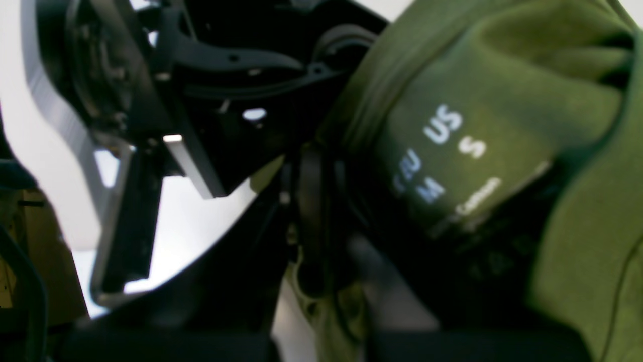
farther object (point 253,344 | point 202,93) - Point 202,93
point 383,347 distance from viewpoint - 0.04 meters
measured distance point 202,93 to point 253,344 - 0.07 meters
